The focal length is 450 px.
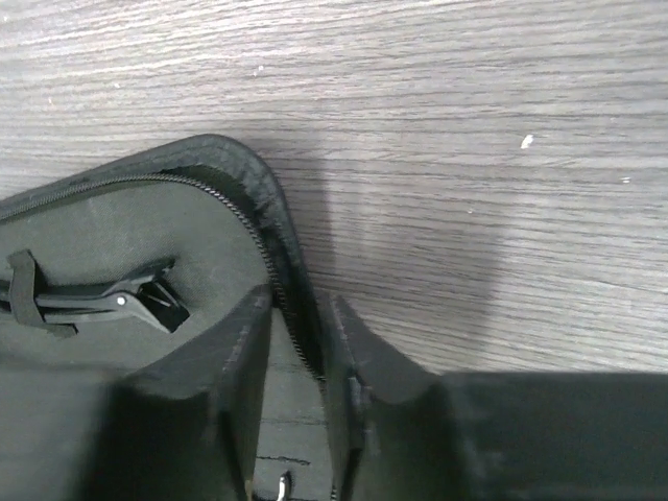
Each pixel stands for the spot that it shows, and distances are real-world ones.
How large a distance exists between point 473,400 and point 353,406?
0.147ft

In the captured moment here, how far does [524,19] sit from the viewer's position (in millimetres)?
129

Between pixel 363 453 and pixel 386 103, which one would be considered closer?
pixel 363 453

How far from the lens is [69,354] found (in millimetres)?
200

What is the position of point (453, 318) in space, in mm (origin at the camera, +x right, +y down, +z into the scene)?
(37, 21, 144)

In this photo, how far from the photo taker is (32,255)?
18.3cm

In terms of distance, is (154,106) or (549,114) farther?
(154,106)

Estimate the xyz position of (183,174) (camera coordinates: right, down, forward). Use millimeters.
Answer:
(-51, -26, 149)

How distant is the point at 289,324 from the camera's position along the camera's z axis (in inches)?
5.77

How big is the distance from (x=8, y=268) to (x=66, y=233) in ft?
0.147

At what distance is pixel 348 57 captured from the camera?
0.490 ft

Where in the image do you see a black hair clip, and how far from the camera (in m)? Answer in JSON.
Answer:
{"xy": [65, 302], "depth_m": 0.178}

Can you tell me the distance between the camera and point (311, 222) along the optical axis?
160 millimetres

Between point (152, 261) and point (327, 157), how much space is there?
0.076 meters

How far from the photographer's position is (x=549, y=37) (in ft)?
0.416

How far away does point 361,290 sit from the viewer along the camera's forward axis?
0.155 metres

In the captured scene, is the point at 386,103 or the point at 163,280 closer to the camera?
the point at 386,103

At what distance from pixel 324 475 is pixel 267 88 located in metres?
0.144
